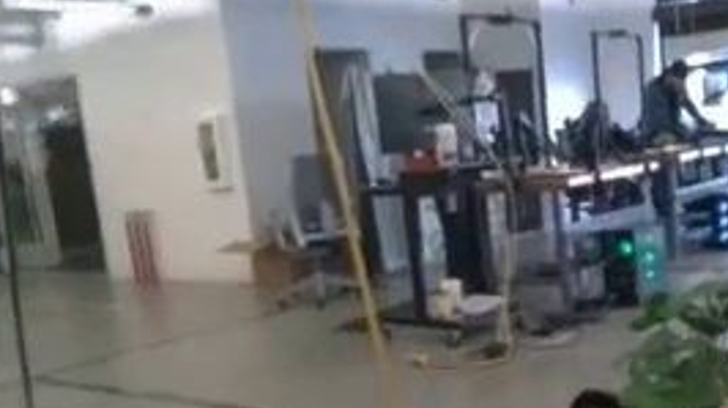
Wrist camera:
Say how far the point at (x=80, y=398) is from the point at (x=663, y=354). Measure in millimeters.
4245 millimeters
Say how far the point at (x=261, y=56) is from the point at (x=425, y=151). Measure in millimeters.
1648 millimeters
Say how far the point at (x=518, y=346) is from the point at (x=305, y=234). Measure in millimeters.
2278 millimeters
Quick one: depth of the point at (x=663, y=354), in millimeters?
678 millimeters
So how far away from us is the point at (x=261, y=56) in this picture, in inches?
249.6 inches
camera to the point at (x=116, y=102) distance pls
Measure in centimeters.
646.7 centimeters
